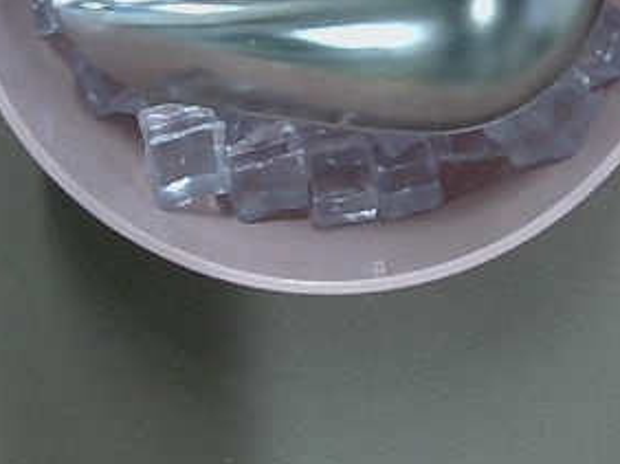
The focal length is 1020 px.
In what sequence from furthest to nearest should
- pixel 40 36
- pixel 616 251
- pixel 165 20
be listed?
pixel 616 251 → pixel 40 36 → pixel 165 20

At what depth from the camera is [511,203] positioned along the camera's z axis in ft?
0.926

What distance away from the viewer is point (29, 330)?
364mm

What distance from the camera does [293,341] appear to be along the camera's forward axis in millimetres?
362

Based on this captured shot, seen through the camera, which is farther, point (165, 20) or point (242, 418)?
point (242, 418)

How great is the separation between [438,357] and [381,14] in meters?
0.150

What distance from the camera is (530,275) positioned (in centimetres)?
35.8

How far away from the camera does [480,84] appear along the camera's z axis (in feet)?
0.843

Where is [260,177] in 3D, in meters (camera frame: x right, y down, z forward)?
(-0.015, -0.017, 0.307)

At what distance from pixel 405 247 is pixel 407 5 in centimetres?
7.1

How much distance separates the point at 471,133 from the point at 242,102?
0.068 metres

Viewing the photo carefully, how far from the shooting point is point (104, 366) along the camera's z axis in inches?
14.34

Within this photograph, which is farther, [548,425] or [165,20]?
[548,425]

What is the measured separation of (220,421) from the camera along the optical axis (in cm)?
36.4

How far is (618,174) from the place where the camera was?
0.355 metres

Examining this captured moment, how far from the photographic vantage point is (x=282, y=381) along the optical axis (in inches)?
14.28

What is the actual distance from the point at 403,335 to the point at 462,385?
2.7 centimetres

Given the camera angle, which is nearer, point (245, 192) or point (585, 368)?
point (245, 192)

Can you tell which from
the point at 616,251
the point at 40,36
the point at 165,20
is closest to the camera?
the point at 165,20

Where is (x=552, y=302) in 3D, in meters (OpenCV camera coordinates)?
(0.086, 0.025, 0.358)

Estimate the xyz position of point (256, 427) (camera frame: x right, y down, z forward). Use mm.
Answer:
(-19, 69, 364)

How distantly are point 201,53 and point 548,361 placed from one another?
17.1 centimetres

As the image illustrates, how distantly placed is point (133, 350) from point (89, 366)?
0.64 inches
